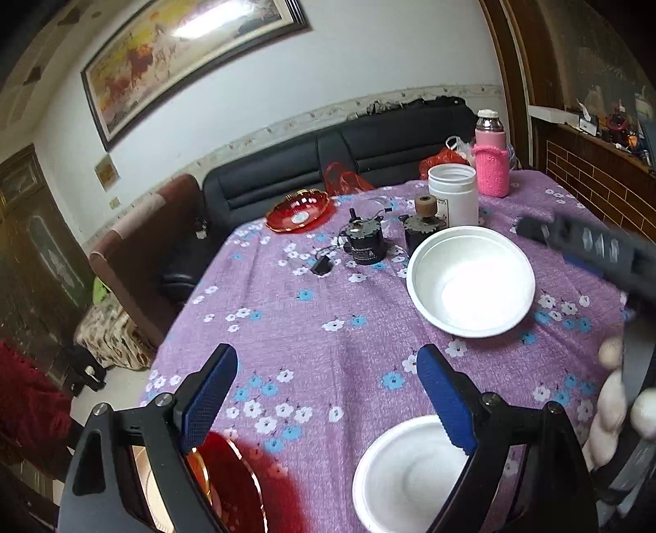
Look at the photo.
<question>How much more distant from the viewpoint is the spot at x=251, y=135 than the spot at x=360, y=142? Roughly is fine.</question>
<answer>about 0.20 metres</answer>
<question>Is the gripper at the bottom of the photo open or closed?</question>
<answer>The gripper is open, with a wide gap between its two blue-padded jaws.</answer>
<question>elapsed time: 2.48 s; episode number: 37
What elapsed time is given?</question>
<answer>2.48 s</answer>
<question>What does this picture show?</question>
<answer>A gripper with blue-padded jaws reaches over a table with a purple floral cloth holding white bowls, red dishes, a white container and a pink-covered bottle, with a black sofa and a framed picture behind.</answer>
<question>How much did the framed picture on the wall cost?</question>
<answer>The photo can't tell us what the framed picture cost.</answer>
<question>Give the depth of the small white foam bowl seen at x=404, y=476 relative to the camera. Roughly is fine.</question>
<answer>about 0.16 metres</answer>
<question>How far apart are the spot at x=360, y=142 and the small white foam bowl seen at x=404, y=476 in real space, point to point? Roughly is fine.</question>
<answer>about 1.42 metres</answer>
